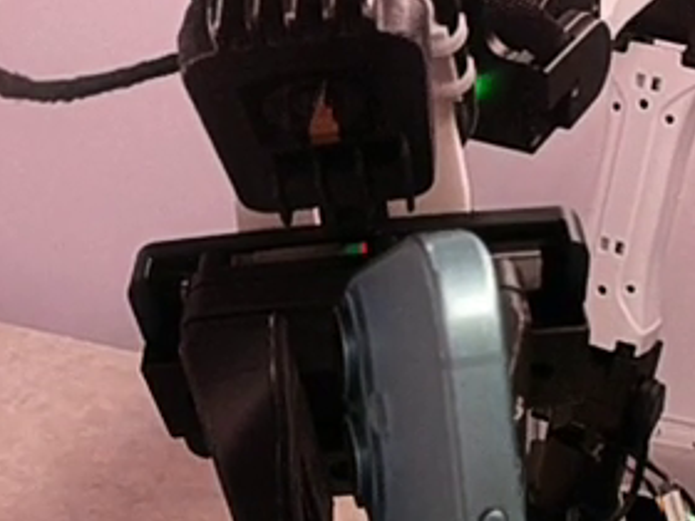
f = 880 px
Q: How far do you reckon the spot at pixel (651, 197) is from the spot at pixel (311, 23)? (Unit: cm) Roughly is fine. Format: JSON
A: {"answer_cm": 44}
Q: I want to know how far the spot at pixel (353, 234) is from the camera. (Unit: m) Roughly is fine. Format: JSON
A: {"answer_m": 0.18}
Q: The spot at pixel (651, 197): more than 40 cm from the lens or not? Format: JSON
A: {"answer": true}
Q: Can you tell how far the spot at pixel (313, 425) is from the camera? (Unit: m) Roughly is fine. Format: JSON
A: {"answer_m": 0.17}
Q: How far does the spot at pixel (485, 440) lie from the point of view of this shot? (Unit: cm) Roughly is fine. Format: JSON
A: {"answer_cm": 8}
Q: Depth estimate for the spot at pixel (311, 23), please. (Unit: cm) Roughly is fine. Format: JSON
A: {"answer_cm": 12}
